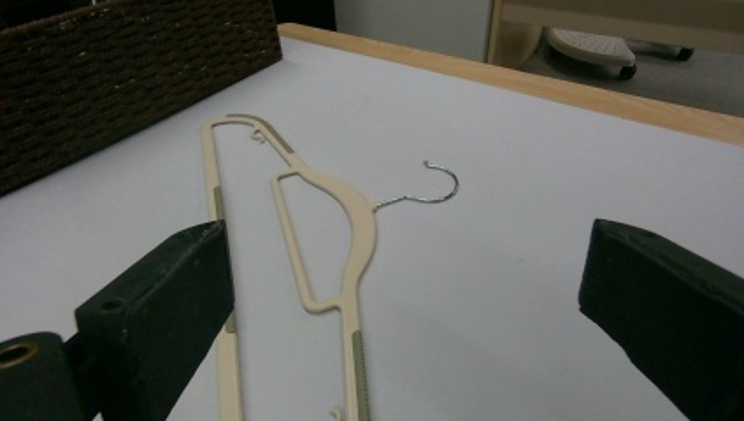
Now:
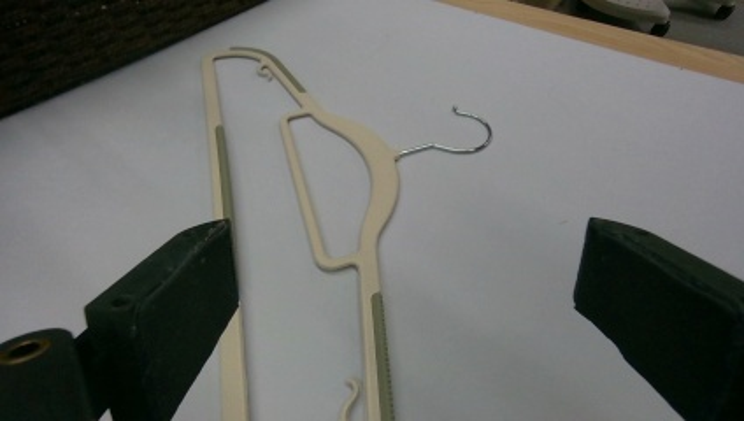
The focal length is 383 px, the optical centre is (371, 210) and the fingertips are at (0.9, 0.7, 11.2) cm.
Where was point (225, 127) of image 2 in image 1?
[222, 187]
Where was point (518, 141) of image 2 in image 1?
[482, 189]
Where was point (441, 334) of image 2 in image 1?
[415, 365]
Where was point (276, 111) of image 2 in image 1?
[268, 171]
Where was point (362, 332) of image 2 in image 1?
[344, 366]
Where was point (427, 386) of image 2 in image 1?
[402, 412]
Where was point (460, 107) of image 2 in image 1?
[430, 161]
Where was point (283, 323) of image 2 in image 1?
[274, 362]
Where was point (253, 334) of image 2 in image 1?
[248, 374]
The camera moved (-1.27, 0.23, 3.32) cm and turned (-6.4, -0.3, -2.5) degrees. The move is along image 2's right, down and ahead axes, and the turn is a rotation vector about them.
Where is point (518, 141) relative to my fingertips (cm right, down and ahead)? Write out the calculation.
Same point in image 1: (482, 189)
Lens distortion: small
Without the rotation = (482, 189) rotated by (6.4, 0.3, 2.5) degrees = (487, 151)
Shift in x = 487 − 518 = -31 px
Pixels from centre = 487 − 371 = 116 px
Depth = (focal length × move right − pixels from centre × move ahead) / shift = (383 × (-1.27) − 116 × 3.32) / (-31) = (-486.41 − 385.12) / (-31) = -871.53 / (-31) = 28.1 cm
Right of the camera = (x − centre x) × depth / focal length = (518 − 371) × 28.1 / 383 = 10.8 cm
Down from the camera = (y − centre y) × depth / focal length = (141 − 210) × 28.1 / 383 = -5.1 cm
Offset = (right, down, depth) − fingertips = (10.8, -5.1, 28.1) − (0.9, 0.7, 11.2) = (9.9, -5.8, 16.9) cm
Would the fingertips close on that exact spot? no
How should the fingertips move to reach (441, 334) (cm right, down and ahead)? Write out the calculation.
Same point in image 1: (415, 365)
Lens distortion: small
Without the rotation = (415, 365) rotated by (6.4, 0.3, 2.5) degrees = (410, 319)
Shift in x = 410 − 441 = -31 px
Pixels from centre = 410 − 371 = 39 px
Depth = (focal length × move right − pixels from centre × move ahead) / shift = (383 × (-1.27) − 39 × 3.32) / (-31) = (-486.41 − 129.48) / (-31) = -615.89 / (-31) = 19.9 cm
Right of the camera = (x − centre x) × depth / focal length = (441 − 371) × 19.9 / 383 = 3.6 cm
Down from the camera = (y − centre y) × depth / focal length = (334 − 210) × 19.9 / 383 = 6.4 cm
Offset = (right, down, depth) − fingertips = (3.6, 6.4, 19.9) − (0.9, 0.7, 11.2) = (2.7, 5.7, 8.7) cm
Would the fingertips close on that exact spot? no
